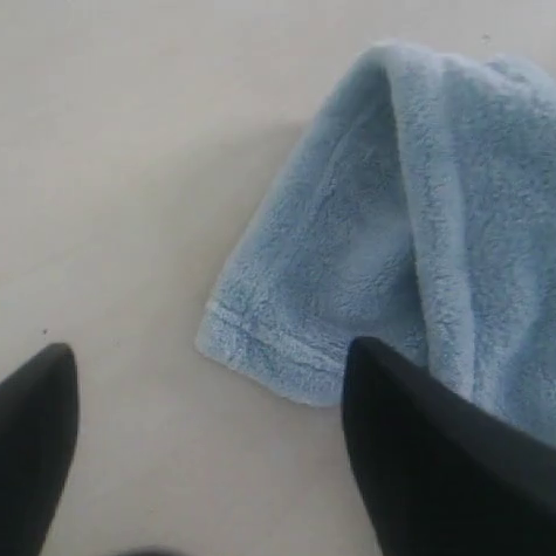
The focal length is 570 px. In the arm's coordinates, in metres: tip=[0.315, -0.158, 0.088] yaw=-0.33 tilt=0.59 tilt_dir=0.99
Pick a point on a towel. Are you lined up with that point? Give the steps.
Towel: at (420, 225)
Going straight down, the gripper lands at: (171, 395)
Gap right in the picture: about 0.092 m
Gap up in the picture: about 0.064 m
Picture right, in the arm's axes = (cos(yaw), sin(yaw)) = (cos(-0.33), sin(-0.33)) = (0.946, -0.324)
Picture up, in the arm's axes = (-sin(yaw), cos(yaw)) = (0.324, 0.946)
Move = gap right * picture right + gap up * picture up = 0.092 * (0.946, -0.324) + 0.064 * (0.324, 0.946) = (0.108, 0.031) m
Target = tip + move = (0.315, -0.158) + (0.108, 0.031) = (0.423, -0.127) m
Distance to move = sqrt(0.108^2 + 0.031^2) = 0.112 m
Lined up (within 0.02 m)? 0.112 >= 0.02, so no
